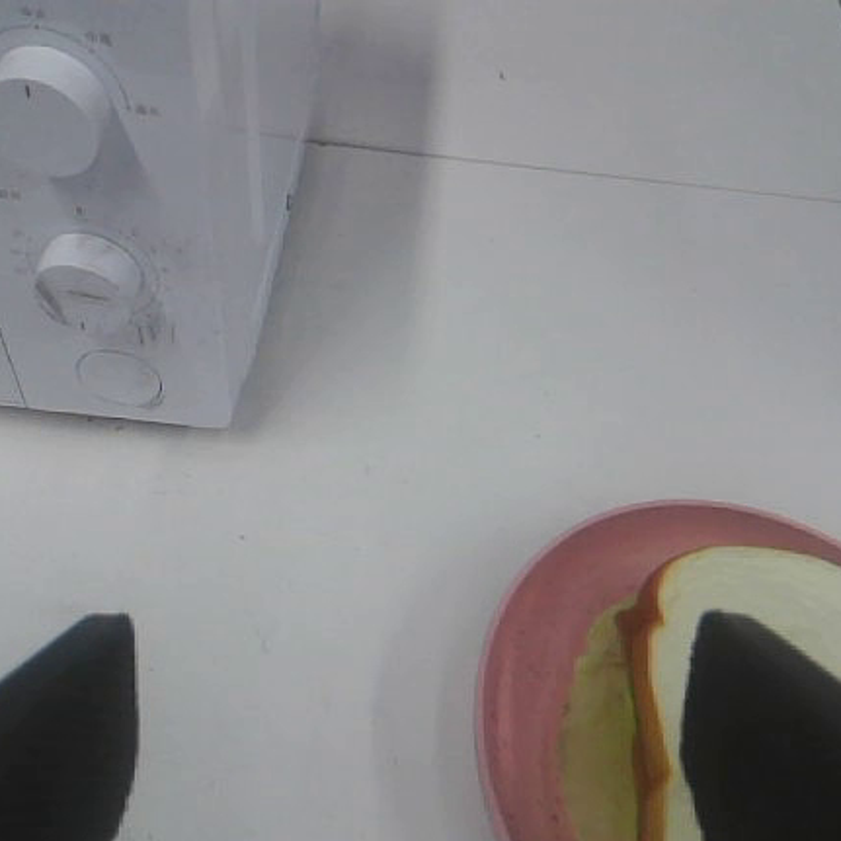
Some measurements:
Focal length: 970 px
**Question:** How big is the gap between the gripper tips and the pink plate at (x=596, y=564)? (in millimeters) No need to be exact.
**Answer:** 306 millimeters

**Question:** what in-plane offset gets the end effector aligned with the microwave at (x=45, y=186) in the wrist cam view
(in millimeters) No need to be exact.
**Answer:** Left by 123 millimeters, up by 30 millimeters

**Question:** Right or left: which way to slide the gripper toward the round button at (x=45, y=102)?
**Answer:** Left

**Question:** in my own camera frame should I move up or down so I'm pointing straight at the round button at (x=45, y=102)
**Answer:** Up

